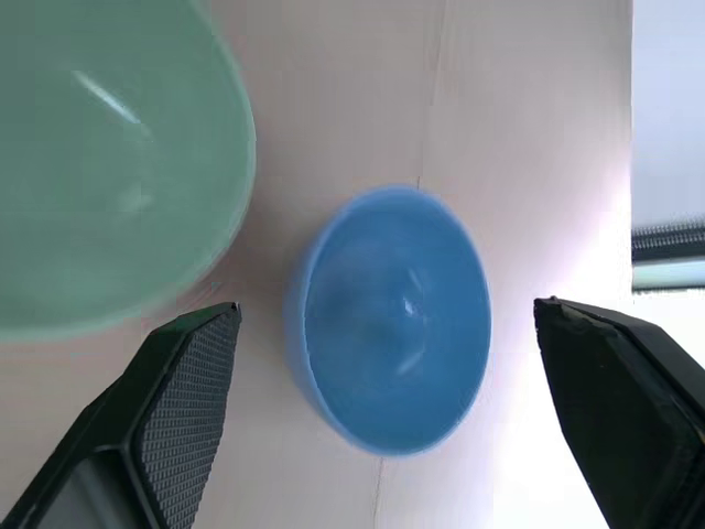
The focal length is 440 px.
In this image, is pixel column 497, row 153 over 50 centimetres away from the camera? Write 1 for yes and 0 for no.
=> 0
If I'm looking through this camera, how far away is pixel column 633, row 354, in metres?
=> Close to 0.069 metres.
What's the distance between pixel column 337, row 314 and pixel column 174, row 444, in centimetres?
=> About 17.4 centimetres apart.
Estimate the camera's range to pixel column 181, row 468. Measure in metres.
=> Looks like 0.069 metres.
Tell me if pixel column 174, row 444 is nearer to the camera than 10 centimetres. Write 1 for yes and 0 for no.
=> 1
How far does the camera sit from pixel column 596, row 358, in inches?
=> Somewhere near 3.0 inches.
